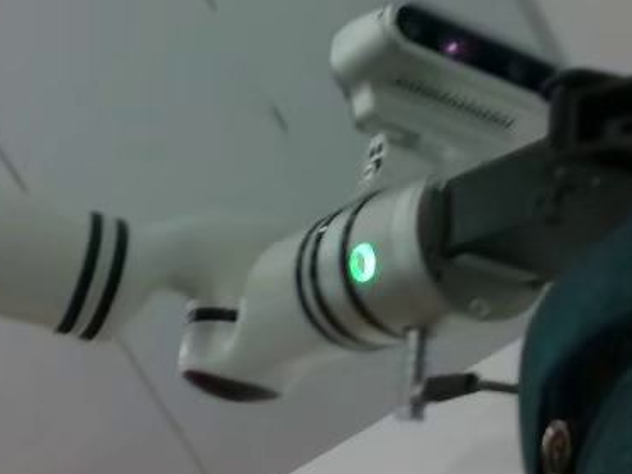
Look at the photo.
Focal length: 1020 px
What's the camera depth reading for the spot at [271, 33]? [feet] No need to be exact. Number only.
4
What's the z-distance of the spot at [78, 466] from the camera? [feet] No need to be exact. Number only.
4
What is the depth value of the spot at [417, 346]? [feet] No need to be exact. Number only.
1
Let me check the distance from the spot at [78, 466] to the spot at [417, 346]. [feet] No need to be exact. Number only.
3
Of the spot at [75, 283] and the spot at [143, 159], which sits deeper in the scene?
spot at [143, 159]
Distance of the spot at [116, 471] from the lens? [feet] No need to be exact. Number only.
4
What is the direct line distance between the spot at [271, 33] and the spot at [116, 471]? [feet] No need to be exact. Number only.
2
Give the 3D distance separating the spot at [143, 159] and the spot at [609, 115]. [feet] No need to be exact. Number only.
4
